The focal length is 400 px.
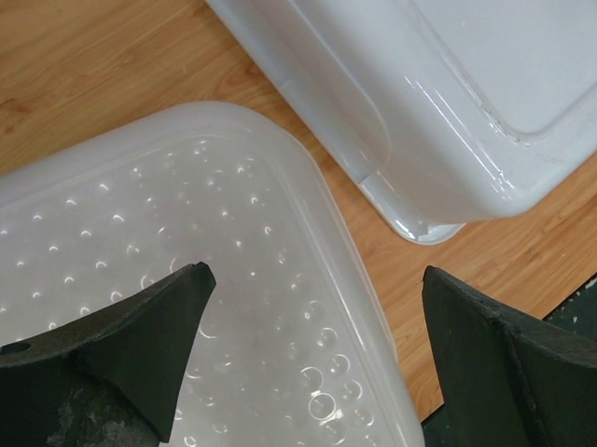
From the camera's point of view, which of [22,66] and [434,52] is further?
[22,66]

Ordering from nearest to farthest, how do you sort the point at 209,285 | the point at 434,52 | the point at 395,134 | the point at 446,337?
1. the point at 446,337
2. the point at 209,285
3. the point at 434,52
4. the point at 395,134

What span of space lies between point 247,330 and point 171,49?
26.8 cm

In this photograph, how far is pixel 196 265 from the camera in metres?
0.145

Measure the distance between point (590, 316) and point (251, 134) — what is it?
1.358ft

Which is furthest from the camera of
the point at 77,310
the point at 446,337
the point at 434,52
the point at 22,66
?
the point at 22,66

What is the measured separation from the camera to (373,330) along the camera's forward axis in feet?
0.786

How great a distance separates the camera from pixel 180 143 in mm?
221

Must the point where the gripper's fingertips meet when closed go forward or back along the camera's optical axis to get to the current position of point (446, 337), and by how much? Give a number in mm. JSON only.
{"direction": "back", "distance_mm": 28}

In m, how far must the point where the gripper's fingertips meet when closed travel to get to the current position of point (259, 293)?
0.087

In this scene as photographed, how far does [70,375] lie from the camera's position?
69mm

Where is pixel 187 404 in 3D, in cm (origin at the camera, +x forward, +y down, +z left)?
(22.8, 10.3, 6.2)

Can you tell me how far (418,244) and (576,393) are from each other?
0.339 m

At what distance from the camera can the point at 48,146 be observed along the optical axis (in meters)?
0.355

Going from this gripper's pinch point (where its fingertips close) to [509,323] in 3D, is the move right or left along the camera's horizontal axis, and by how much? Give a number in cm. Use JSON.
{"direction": "right", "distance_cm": 4.4}

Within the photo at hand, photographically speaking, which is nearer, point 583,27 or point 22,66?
point 583,27

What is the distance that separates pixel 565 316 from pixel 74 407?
47.3 centimetres

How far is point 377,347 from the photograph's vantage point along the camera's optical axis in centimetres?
23.7

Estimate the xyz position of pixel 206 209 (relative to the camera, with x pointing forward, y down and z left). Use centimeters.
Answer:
(22.4, -0.8, 5.0)

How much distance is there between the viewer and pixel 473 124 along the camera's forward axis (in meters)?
0.243

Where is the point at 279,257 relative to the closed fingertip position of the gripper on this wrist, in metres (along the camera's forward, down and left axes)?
(0.080, 0.000, 0.015)

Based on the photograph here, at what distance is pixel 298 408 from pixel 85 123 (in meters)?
0.297

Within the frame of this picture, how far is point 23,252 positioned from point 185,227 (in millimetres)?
83

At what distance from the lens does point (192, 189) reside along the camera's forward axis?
0.223 metres

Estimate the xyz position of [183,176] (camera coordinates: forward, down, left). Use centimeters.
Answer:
(22.2, -2.6, 6.2)

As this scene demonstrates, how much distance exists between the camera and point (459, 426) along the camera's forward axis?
11.0cm

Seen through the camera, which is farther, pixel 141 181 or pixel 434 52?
pixel 434 52
